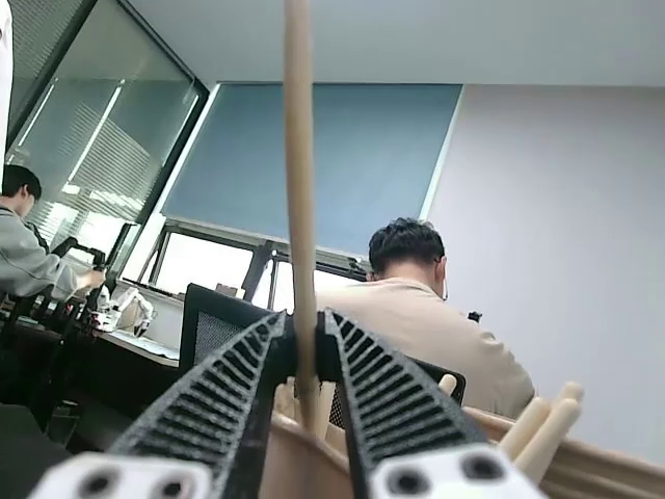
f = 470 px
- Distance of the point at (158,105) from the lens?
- 112.6 inches
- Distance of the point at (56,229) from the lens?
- 96.4 inches
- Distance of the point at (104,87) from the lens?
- 101.1 inches
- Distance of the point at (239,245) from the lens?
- 101.9 inches
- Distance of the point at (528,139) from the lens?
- 80.6 inches
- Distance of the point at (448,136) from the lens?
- 86.0 inches
